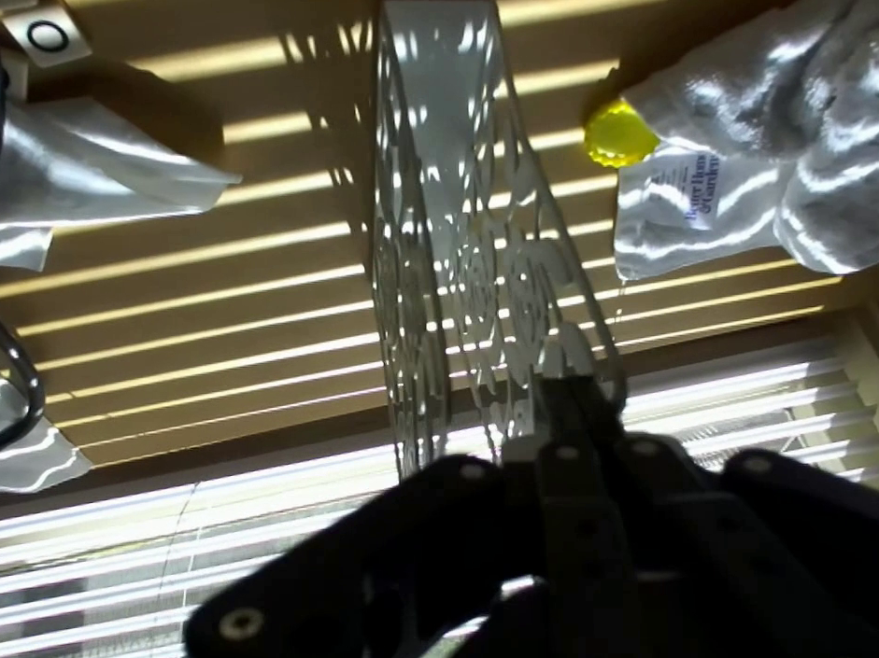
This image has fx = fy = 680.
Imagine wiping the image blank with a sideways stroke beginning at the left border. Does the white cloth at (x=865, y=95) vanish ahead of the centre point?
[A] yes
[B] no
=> B
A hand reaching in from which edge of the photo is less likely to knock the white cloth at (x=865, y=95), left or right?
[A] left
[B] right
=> A
